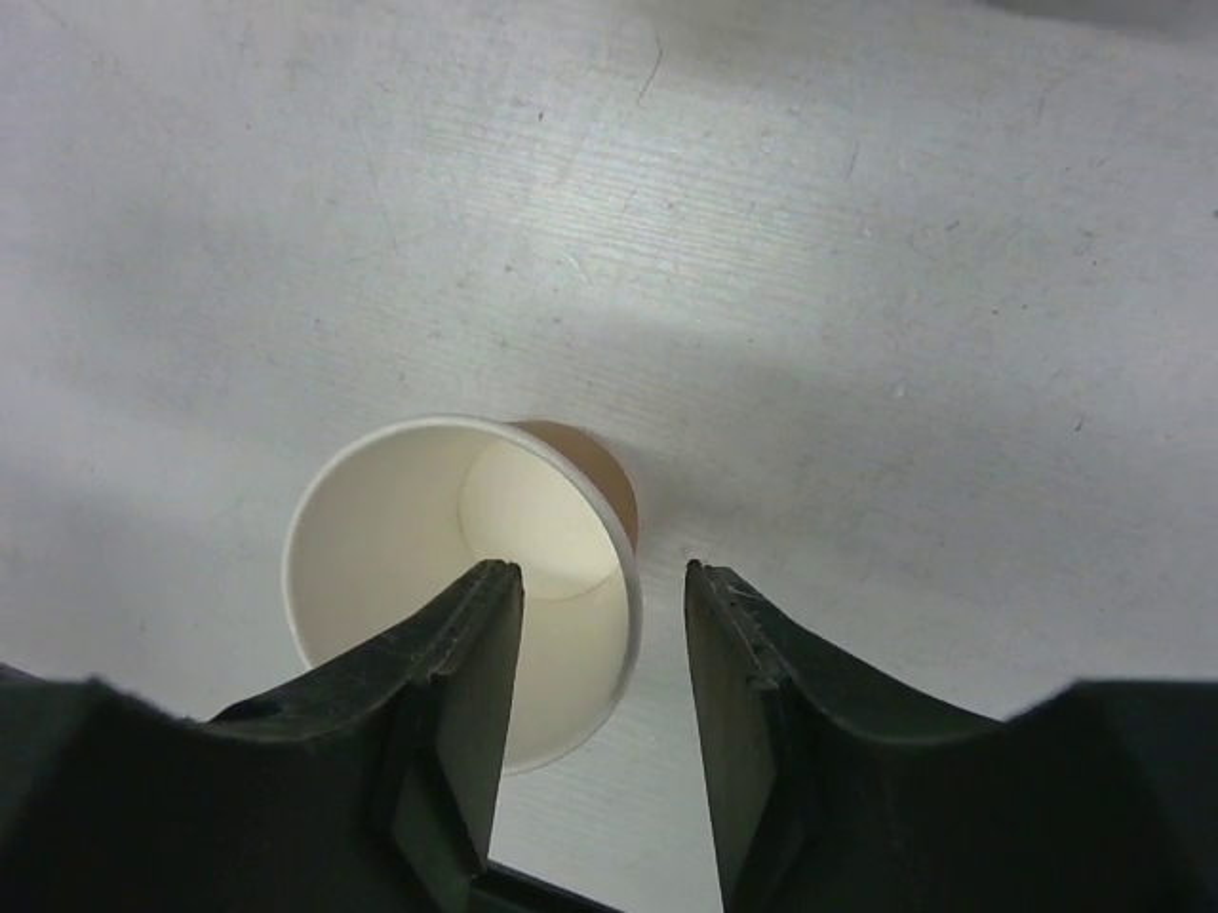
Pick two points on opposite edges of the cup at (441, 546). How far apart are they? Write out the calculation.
True size ~ 8.5 cm
Endpoints: (314, 478), (636, 651)
Size in the image = sqrt((636 - 314)**2 + (651 - 478)**2) = 366 px
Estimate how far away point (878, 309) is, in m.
0.232
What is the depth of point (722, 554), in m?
0.254
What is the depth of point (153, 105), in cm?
26.6
